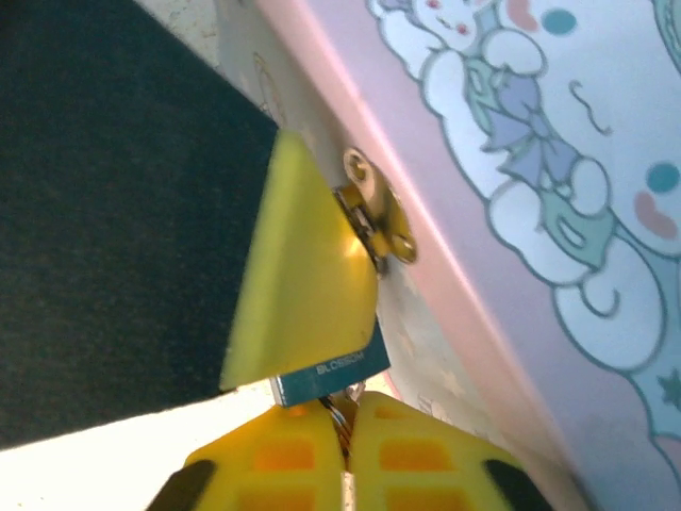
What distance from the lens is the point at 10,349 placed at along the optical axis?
0.117 feet

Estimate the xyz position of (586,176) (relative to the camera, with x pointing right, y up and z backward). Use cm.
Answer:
(4.0, 1.4, -6.7)

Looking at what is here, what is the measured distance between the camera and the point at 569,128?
6.8 cm

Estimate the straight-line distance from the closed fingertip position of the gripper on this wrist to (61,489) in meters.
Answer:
0.141

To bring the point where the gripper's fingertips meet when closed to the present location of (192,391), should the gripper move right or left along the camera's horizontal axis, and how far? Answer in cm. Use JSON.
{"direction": "left", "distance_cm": 1.7}

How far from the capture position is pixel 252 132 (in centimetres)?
5.2

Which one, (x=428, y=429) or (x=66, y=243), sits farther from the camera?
(x=428, y=429)

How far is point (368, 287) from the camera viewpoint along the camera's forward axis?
0.241ft

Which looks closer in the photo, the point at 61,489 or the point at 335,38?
the point at 335,38

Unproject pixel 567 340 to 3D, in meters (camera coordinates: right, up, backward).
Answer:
(0.034, -0.012, -0.062)

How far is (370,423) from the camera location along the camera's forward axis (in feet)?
0.247

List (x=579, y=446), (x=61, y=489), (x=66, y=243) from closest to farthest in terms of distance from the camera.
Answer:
(x=66, y=243) < (x=579, y=446) < (x=61, y=489)

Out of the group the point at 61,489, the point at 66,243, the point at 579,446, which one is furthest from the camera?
the point at 61,489

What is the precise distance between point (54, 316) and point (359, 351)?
0.167 feet

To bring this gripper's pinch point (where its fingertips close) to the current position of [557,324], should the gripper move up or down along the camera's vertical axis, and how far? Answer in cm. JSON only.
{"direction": "up", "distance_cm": 2.5}

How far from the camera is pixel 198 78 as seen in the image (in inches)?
1.96

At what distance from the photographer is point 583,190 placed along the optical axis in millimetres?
67

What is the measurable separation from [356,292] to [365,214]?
0.55 inches

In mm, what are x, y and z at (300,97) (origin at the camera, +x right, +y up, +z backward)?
(-8, 31, -80)

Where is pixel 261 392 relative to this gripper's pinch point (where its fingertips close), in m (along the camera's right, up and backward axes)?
(-0.033, -0.018, -0.071)

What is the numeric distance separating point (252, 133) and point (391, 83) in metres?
0.023

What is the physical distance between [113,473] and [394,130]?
173 mm

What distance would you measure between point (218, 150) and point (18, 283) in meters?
0.024

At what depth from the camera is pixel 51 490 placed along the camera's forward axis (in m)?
0.161

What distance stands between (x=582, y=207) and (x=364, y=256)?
36 mm

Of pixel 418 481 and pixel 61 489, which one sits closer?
pixel 418 481

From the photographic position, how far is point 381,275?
0.092 meters
